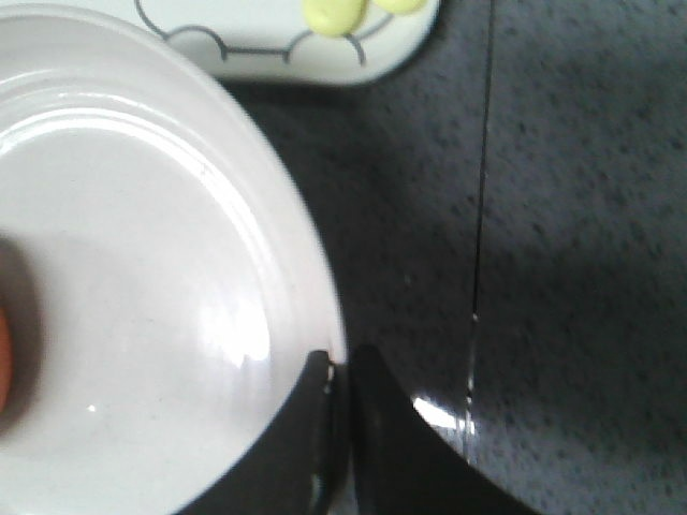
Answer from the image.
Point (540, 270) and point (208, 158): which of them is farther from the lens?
point (540, 270)

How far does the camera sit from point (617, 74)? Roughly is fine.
18 centimetres

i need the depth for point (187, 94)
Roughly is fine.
15 centimetres

